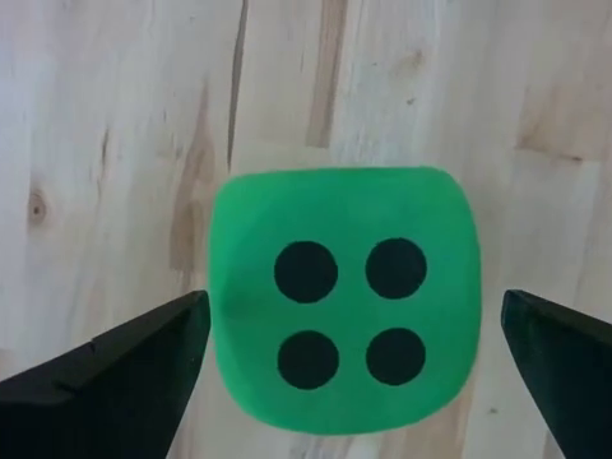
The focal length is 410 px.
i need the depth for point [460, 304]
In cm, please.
10.9 cm
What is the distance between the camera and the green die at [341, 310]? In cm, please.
10.7 cm
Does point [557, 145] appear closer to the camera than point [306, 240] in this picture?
no
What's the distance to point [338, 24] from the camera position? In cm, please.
18.3 cm
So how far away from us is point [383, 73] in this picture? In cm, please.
18.5 cm
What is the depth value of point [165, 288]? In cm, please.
19.2 cm
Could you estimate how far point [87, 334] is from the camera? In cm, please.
19.3 cm
